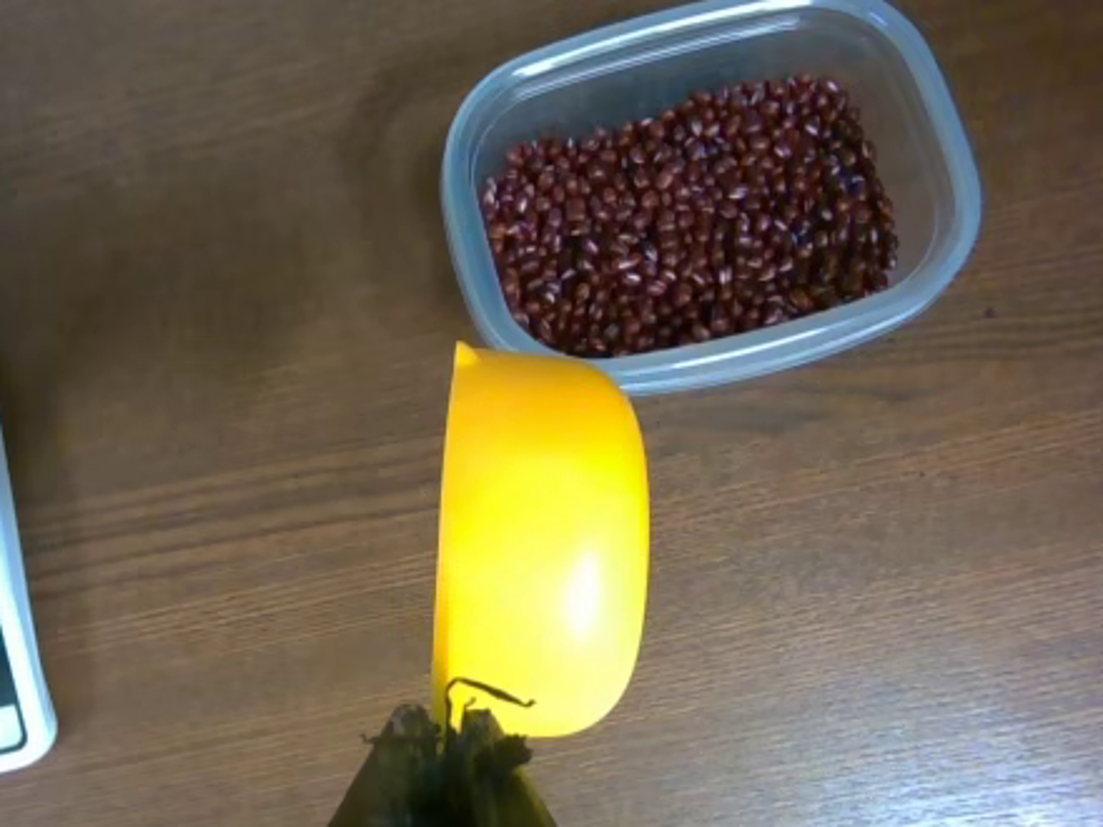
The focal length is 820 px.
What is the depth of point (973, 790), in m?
0.289
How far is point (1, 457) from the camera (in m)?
0.322
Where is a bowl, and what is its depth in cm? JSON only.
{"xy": [612, 76], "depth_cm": 27.4}
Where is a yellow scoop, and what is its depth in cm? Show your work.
Location: (545, 467)
Opposite edges: (439, 536), (647, 548)
Span in the image = √((647 − 439)² + (548 − 536)²) = 208 px
Physical span ≈ 2.7 cm
Depth = focal length × physical span ÷ span in the image = 820 × 2.7 ÷ 208 = 10.6 cm
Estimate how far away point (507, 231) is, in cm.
28.5
